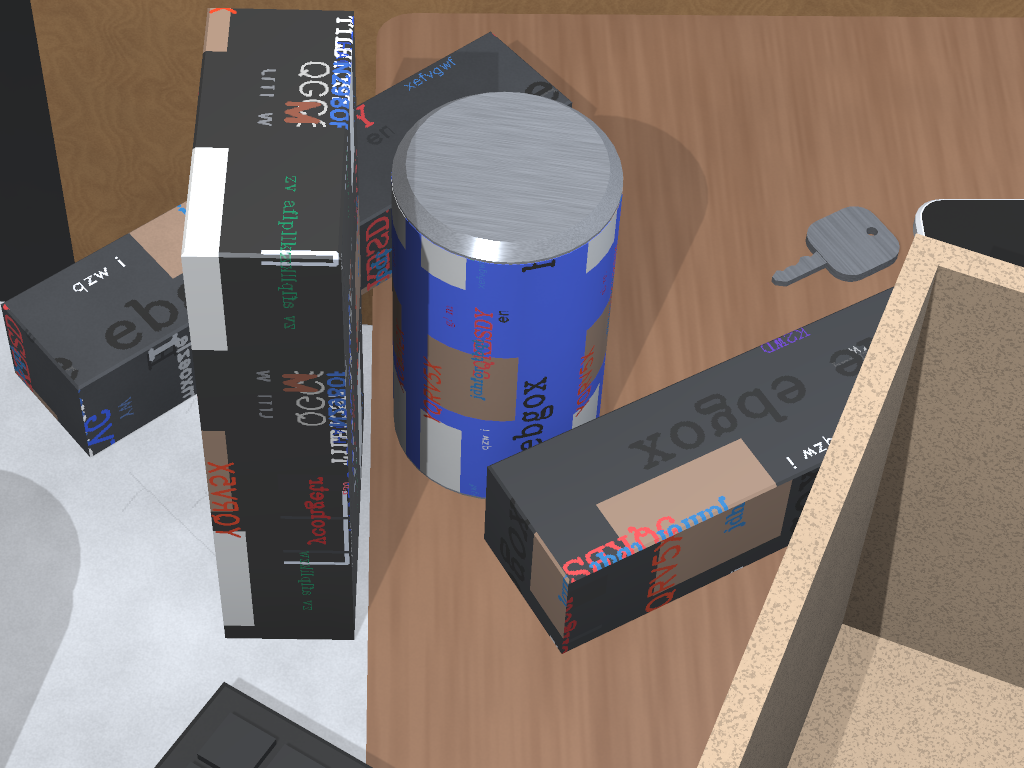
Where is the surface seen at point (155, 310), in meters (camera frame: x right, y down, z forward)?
(-0.112, -0.023, 0.748)

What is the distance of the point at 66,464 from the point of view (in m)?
0.756

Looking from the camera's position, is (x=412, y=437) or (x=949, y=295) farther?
(x=412, y=437)

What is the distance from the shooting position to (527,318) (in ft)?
2.223

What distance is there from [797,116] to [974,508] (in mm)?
242

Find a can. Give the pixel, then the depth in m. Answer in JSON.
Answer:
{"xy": [499, 280], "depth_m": 0.664}

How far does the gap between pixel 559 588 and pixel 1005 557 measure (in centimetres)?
12.8

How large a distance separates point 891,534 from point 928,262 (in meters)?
0.115

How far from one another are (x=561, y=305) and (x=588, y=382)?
5.0 centimetres

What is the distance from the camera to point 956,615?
0.699 m

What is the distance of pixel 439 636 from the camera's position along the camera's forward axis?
2.364ft

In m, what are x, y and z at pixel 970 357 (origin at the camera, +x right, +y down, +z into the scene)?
(0.118, -0.007, 0.613)

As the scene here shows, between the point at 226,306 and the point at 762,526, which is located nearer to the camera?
the point at 226,306

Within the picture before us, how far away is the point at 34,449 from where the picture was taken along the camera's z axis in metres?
0.759

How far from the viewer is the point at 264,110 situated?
23.97 inches

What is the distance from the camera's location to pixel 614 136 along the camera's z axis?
33.52 inches

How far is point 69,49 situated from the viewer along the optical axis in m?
1.148

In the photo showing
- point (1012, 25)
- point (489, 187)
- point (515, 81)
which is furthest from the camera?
point (1012, 25)
